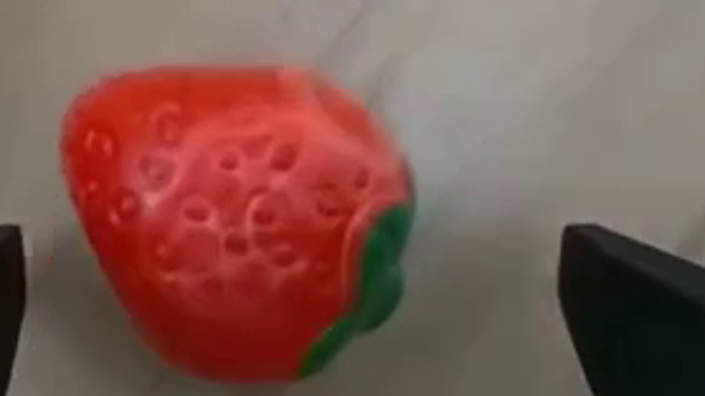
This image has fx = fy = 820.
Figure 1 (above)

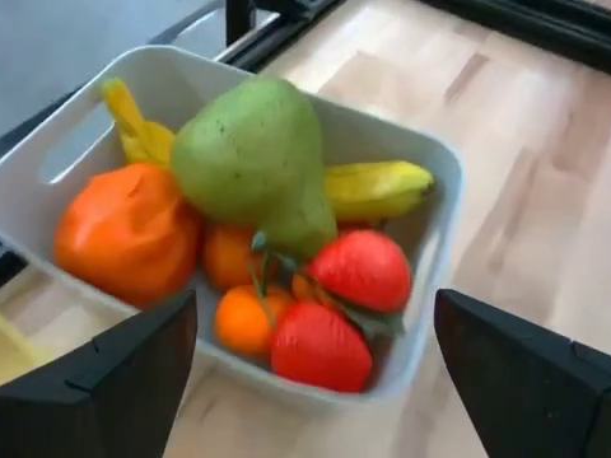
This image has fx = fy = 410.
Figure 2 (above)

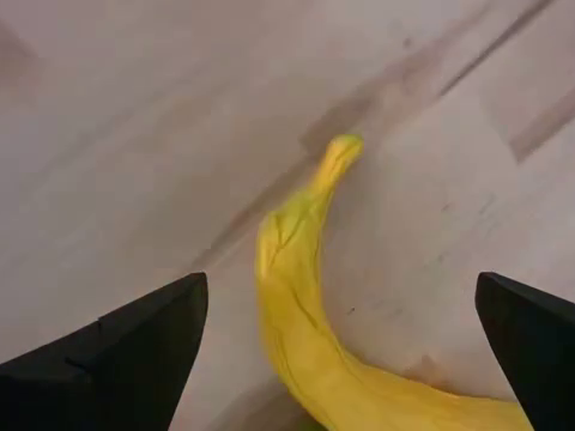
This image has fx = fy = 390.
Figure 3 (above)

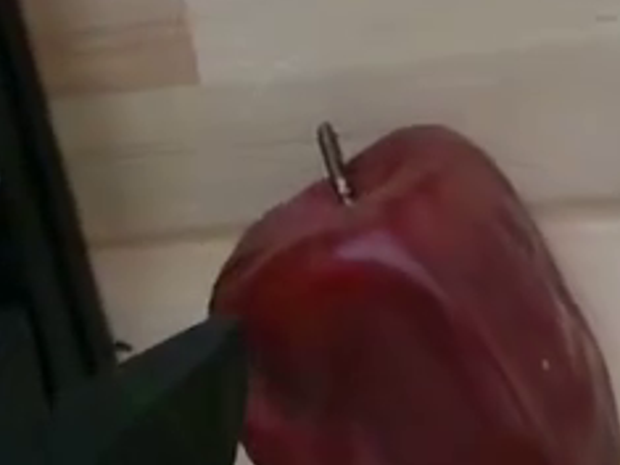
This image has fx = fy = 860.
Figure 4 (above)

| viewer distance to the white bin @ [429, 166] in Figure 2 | 22 cm |
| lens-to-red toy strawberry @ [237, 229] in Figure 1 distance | 9 cm |
